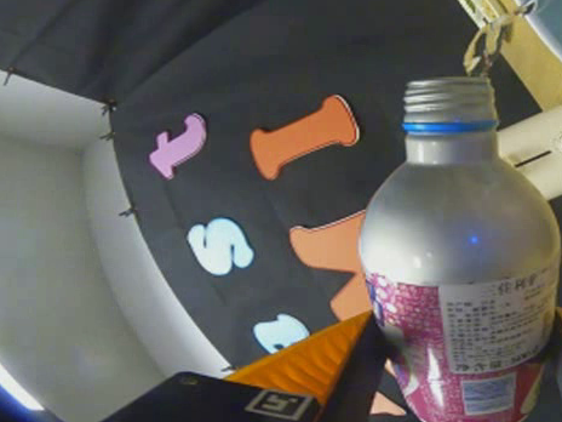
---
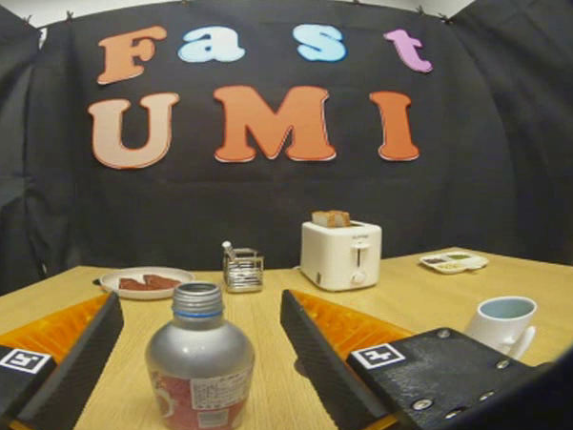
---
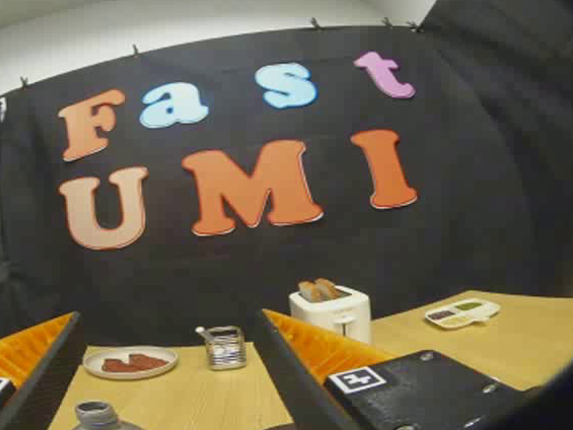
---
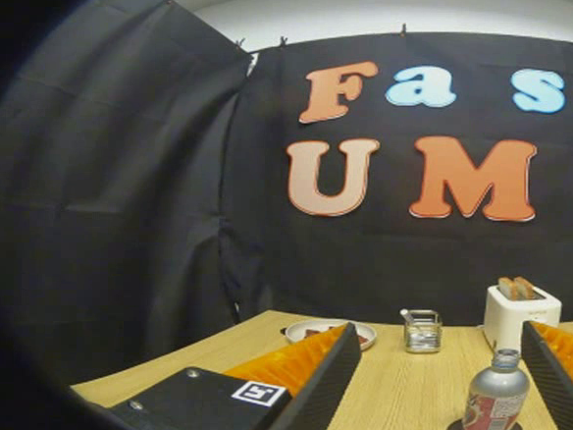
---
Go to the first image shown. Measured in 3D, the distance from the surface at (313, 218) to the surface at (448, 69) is 20.6 in.
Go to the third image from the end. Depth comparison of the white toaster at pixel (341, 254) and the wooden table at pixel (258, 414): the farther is the white toaster.
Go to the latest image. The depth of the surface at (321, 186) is 44.5 in.
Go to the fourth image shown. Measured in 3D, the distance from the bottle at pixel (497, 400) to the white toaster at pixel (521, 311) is 11.3 in.
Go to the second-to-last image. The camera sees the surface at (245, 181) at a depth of 40.3 in.
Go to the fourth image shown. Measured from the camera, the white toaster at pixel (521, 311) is 18.0 in away.
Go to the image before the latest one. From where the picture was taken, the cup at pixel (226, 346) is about 26.7 in away.
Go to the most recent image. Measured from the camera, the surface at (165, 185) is 47.2 in away.
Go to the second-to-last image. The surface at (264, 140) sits 41.3 in from the camera.
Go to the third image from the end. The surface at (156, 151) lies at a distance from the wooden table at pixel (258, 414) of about 38.2 in.
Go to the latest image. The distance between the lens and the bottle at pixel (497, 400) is 10.3 in.
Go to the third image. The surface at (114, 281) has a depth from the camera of 38.1 in.
